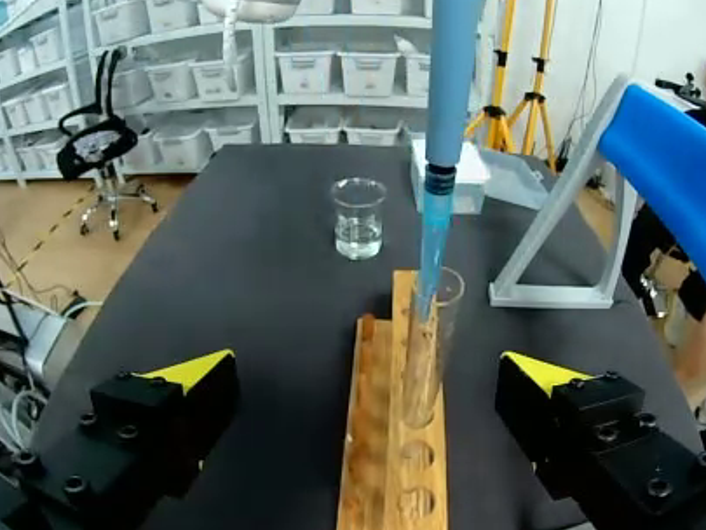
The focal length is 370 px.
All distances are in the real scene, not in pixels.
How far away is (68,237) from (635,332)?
97.76 inches

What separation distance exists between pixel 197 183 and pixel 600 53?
2556mm

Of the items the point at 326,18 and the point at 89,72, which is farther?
the point at 89,72

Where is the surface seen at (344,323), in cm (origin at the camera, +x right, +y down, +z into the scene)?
(-0.9, 6.2, 38.7)

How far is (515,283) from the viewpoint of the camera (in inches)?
15.02

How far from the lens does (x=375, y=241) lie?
1.485 ft

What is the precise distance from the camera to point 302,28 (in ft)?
5.787

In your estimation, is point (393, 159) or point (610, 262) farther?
point (393, 159)

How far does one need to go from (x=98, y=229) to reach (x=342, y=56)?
5.473 feet

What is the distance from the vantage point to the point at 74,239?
1.710 m

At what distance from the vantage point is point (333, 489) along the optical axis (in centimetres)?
25.5

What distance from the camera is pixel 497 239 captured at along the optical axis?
0.487m

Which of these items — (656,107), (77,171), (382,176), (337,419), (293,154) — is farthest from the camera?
(77,171)

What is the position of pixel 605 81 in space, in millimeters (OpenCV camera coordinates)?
(1744, -1225, 1857)

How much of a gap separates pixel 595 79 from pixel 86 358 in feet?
9.264

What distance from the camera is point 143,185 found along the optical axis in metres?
2.121

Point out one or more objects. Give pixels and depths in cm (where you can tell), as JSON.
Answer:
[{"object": "pipette", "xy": [454, 30], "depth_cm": 6.6}, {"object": "rack", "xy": [394, 468], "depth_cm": 19.4}, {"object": "tube", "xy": [426, 344]}]

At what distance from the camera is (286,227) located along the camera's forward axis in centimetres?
51.6
